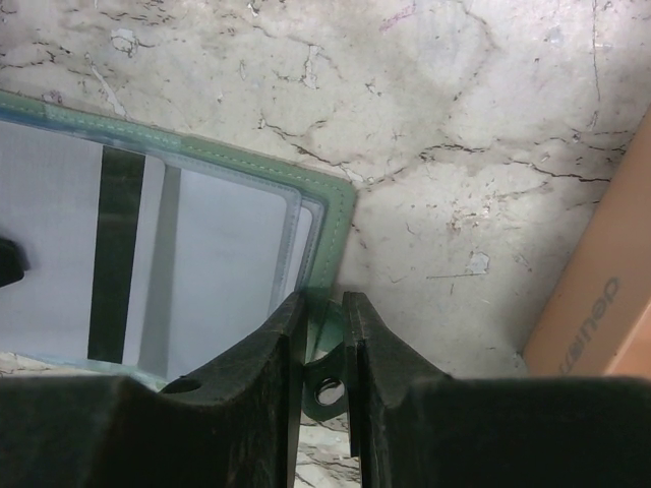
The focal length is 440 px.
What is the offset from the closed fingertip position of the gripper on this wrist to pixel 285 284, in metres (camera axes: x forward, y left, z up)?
(0.001, 0.014, 0.006)

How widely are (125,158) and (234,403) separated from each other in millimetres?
113

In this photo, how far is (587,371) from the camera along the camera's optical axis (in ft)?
0.353

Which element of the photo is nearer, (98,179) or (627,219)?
(627,219)

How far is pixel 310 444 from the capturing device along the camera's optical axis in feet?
0.597

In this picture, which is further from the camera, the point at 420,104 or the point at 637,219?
the point at 420,104

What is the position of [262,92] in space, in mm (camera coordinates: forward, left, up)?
(135, 19, 46)

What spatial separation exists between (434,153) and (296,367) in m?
0.074

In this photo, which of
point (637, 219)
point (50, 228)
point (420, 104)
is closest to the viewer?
point (637, 219)

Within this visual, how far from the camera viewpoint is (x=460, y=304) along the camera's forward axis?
0.147m

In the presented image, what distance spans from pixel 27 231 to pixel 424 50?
14.3cm

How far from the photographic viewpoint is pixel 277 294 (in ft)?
0.499

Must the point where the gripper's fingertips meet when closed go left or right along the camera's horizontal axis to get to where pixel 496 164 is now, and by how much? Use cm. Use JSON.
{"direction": "right", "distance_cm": 5.1}

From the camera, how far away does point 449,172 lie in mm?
132

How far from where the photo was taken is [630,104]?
0.116 m

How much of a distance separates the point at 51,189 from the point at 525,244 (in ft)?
0.509

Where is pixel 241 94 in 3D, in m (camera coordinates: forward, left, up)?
(0.136, 0.025, 0.046)

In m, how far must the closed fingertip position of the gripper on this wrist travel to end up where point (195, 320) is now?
0.049

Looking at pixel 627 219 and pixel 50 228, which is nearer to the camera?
pixel 627 219

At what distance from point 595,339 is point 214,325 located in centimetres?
12.1

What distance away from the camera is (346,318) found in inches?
4.69

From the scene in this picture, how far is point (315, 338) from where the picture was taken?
6.20 inches

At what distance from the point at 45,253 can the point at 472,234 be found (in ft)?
0.480

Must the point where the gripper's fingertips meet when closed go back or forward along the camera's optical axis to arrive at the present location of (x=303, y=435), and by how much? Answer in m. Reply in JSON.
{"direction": "forward", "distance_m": 0.032}

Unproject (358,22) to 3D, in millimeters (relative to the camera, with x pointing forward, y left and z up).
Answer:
(123, -9, 62)

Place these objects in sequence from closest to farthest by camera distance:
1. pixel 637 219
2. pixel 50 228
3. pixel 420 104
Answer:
pixel 637 219 < pixel 420 104 < pixel 50 228

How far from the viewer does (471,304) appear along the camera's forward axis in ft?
0.480
